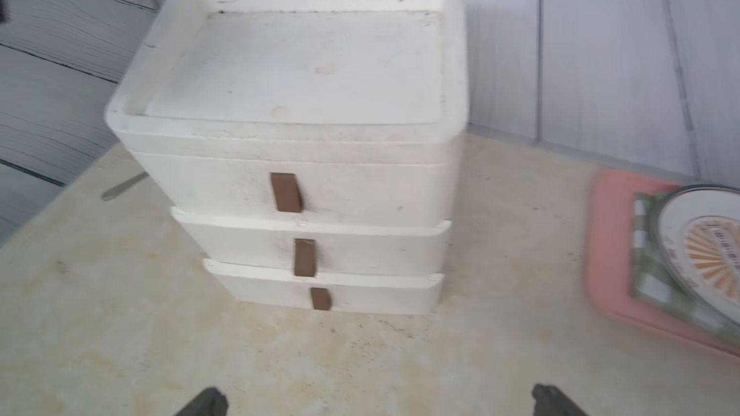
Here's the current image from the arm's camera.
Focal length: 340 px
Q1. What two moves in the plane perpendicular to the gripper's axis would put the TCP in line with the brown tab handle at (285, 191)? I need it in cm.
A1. 7.7 cm left, 2.8 cm down.

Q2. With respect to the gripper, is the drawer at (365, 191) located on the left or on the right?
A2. Left.

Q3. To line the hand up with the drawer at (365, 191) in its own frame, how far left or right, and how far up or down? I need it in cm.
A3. 1.5 cm left, 2.7 cm down.

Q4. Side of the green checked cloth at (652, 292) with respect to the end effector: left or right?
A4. Right.

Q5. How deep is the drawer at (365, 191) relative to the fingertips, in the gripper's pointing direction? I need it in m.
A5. 0.172 m.

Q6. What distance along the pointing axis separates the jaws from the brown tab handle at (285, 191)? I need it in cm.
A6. 17.4 cm.

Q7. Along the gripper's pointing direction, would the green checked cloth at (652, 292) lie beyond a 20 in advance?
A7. No.

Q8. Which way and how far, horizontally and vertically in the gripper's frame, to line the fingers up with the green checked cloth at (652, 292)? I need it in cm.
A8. 30.5 cm right, 18.0 cm down.

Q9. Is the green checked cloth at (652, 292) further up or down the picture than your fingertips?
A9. Up.

